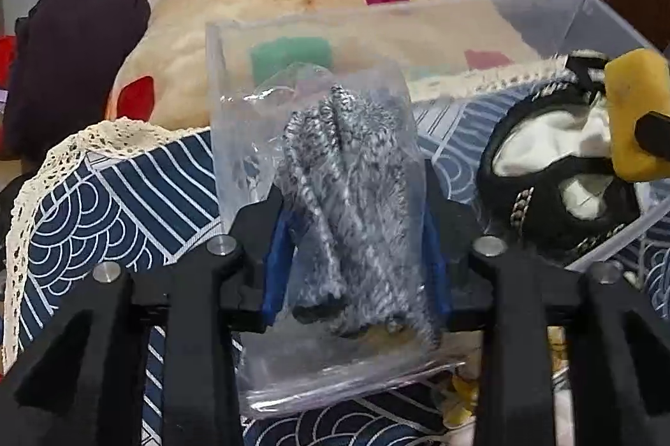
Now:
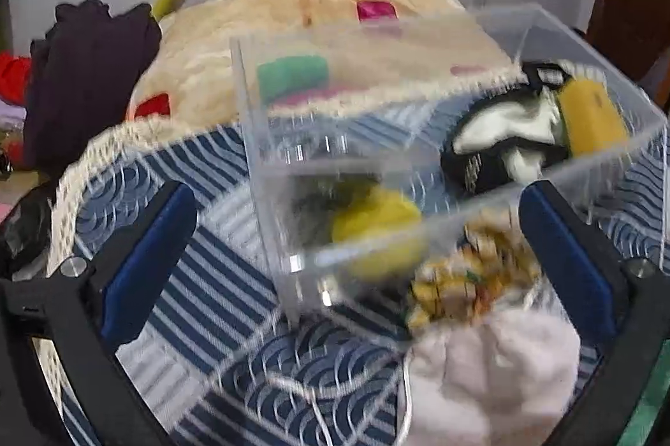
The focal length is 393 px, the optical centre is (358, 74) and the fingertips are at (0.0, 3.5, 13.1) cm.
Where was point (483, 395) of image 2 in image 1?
out of view
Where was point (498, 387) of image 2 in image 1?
out of view
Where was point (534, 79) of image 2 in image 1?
[584, 78]
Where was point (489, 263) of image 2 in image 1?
[557, 349]
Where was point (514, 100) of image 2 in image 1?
[561, 104]
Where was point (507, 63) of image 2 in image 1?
[533, 52]
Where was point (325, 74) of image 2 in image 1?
[327, 57]
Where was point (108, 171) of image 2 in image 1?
[62, 188]
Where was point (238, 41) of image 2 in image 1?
[217, 29]
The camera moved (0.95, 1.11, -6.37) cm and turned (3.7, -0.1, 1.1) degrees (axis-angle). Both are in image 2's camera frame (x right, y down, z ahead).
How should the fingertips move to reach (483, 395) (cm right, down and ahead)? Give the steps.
Same point in image 1: out of view, so can't triangulate
Estimated depth: about 11.4 cm
Right of the camera: about 5.1 cm
Down from the camera: about 13.1 cm
From the fingertips = (right, down, depth) - fingertips = (5.1, 13.1, 11.4) - (0.0, 3.5, 13.1) = (5.1, 9.6, -1.7) cm
Between the fingers? no
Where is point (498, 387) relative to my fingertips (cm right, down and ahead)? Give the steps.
Same point in image 1: out of view, so can't triangulate
Estimated depth: about 11.3 cm
Right of the camera: about 5.7 cm
Down from the camera: about 12.6 cm
From the fingertips = (right, down, depth) - fingertips = (5.7, 12.6, 11.3) - (0.0, 3.5, 13.1) = (5.7, 9.1, -1.8) cm
Between the fingers? no
